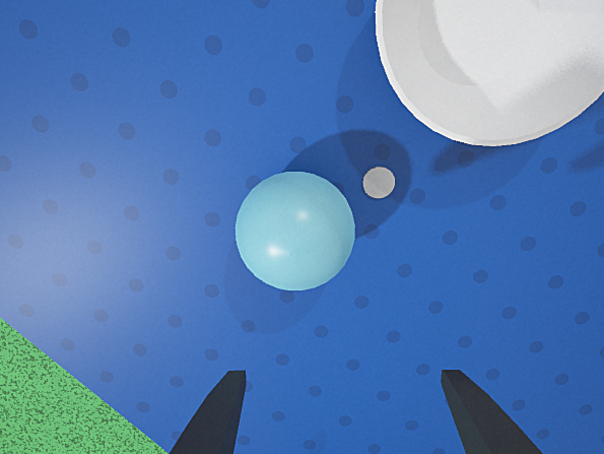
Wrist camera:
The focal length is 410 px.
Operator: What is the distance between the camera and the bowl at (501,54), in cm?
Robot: about 22.9cm
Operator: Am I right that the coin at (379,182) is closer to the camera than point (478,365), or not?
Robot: yes
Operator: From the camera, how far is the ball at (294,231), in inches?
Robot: about 7.9in
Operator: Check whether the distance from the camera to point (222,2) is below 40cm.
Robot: yes
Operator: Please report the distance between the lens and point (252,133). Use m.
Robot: about 0.249m
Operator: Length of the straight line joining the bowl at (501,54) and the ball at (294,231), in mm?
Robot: about 154mm
